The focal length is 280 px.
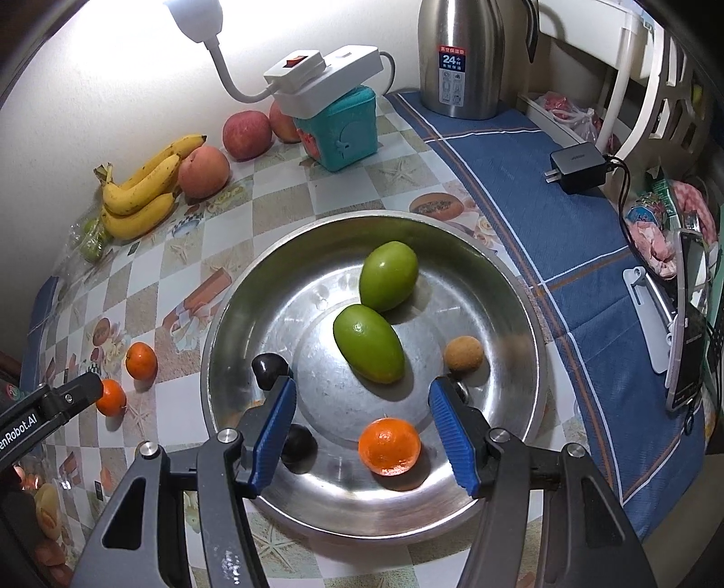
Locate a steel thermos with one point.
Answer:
(459, 54)

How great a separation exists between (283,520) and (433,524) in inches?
3.48

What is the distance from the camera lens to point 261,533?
0.491 ft

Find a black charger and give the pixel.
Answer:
[579,164]

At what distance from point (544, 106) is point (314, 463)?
0.61 m

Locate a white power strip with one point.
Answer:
(317, 72)

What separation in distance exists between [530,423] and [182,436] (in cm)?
26.7

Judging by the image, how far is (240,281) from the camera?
20.1cm

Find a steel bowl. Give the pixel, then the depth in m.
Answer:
(521, 316), 0.163 m

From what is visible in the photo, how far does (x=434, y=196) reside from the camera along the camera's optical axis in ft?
0.82

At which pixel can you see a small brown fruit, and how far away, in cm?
(464, 353), 16.9 cm

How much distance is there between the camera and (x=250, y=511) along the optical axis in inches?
6.23

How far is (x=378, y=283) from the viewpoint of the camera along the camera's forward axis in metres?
0.19

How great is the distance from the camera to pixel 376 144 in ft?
0.93

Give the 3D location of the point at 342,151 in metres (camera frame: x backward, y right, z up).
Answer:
(-0.263, -0.019, 0.171)

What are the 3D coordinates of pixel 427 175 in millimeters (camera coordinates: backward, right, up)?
(-264, 72, 144)

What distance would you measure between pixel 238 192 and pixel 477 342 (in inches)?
12.25

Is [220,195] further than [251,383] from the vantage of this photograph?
Yes

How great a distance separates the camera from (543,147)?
27.5cm

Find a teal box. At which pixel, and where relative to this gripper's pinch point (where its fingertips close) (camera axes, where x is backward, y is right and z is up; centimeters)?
(339, 129), offset (-10.7, -2.3, 22.0)

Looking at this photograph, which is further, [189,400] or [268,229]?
[268,229]

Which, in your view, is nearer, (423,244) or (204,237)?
(423,244)

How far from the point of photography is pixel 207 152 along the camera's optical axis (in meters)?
0.27
